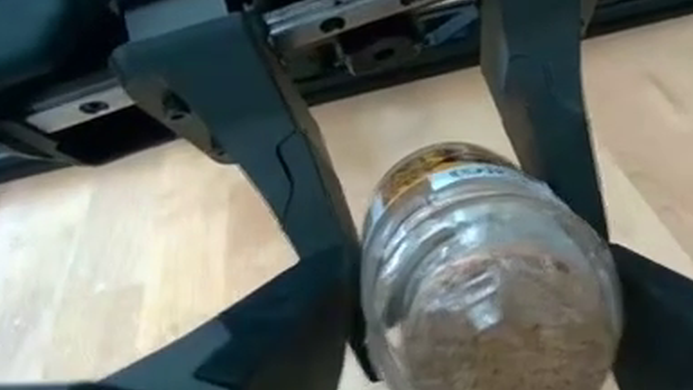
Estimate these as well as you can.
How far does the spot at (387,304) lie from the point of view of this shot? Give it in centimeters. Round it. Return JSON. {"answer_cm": 8}
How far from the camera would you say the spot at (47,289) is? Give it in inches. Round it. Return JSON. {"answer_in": 14}
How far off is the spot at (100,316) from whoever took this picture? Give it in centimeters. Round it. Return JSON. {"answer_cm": 34}
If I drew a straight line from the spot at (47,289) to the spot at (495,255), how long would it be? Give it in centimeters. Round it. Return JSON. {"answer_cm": 35}
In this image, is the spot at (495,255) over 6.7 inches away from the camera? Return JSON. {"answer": false}
